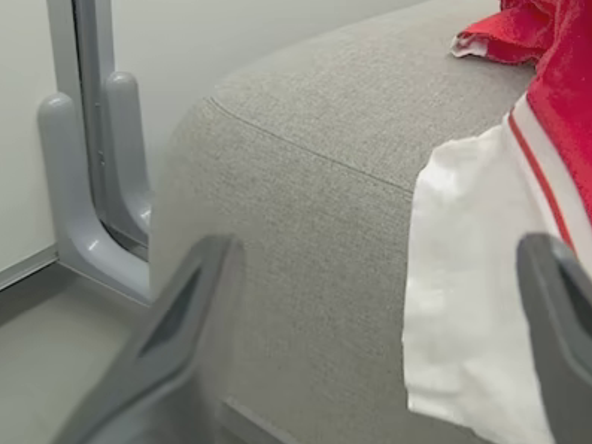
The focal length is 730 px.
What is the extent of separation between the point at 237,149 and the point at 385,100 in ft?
0.333

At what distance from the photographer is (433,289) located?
30.1 cm

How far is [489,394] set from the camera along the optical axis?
28.9 centimetres

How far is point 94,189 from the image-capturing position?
0.821 metres

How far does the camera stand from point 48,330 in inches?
31.73

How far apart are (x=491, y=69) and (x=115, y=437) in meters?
0.466

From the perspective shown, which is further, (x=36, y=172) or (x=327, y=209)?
(x=36, y=172)

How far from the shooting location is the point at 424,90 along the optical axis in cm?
47.5

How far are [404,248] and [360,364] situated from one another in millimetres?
84

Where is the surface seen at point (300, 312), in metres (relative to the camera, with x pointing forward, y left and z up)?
(0.464, -0.004, -0.057)

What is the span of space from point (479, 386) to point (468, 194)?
3.11 inches

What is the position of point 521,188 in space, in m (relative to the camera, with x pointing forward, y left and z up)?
(0.266, -0.085, 0.013)

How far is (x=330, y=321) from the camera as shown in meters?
0.448

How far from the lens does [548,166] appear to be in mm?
253

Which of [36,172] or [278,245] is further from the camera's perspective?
[36,172]

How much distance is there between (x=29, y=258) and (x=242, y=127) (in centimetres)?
37.6

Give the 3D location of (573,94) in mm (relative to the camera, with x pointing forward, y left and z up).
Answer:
(247, -98, 45)

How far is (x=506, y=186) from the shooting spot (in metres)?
0.272

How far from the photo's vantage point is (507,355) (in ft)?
0.938
